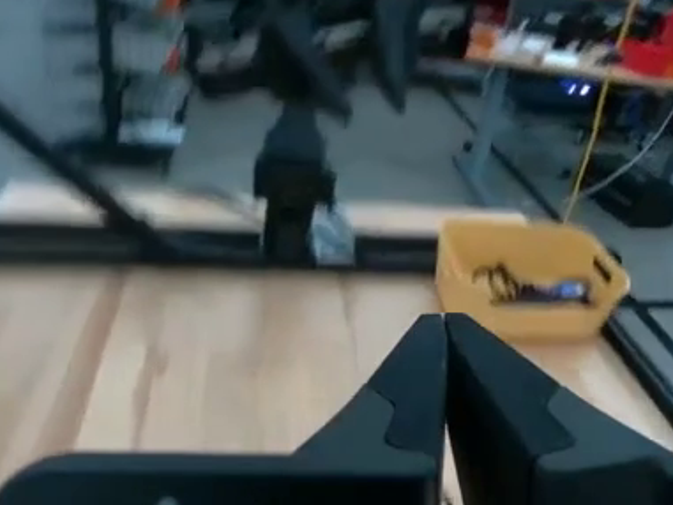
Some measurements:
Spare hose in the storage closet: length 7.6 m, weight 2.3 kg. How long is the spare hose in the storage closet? 7.6 m
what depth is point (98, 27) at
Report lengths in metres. ~2.36 metres.
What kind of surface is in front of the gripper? It is a light-coloured wooden tabletop with visible grain.
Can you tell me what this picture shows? A dark robot gripper points out over a wooden table holding a yellow bin, with a blurry, cluttered workshop-like room behind it.
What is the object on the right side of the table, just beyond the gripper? A yellow bin with a few items inside
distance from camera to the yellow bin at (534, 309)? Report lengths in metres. ~0.59 metres.
